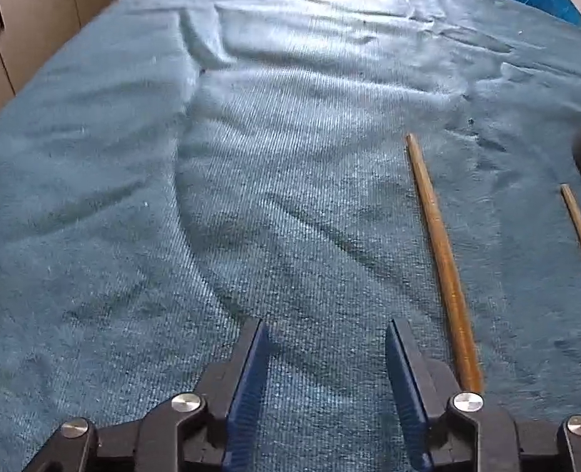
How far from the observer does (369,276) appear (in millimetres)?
146

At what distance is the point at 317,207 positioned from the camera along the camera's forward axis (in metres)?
0.164

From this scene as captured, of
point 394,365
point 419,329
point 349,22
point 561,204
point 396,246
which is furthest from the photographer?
point 349,22

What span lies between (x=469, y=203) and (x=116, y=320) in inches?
6.44

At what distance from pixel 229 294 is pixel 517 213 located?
0.144 meters

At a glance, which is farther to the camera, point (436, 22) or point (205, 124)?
point (436, 22)

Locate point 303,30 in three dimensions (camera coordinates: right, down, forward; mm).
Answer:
(7, -155, 262)

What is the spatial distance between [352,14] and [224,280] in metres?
0.267

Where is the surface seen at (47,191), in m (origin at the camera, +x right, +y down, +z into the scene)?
(-0.120, -0.021, 0.160)

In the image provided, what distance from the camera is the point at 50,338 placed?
0.398ft

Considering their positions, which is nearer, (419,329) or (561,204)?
(419,329)

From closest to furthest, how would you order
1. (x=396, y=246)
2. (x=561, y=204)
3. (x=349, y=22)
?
(x=396, y=246), (x=561, y=204), (x=349, y=22)

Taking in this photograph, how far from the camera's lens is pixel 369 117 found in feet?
0.665

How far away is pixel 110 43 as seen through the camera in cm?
24.6

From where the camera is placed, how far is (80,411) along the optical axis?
0.108m

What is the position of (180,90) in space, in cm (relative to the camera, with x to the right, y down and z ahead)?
(-6.6, -8.5, 20.8)

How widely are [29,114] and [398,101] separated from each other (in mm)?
233

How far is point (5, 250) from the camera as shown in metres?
0.140

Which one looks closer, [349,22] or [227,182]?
[227,182]

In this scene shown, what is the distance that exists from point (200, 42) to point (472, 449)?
275 millimetres

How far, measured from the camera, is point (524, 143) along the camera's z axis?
20.4cm

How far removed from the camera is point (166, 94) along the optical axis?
206mm
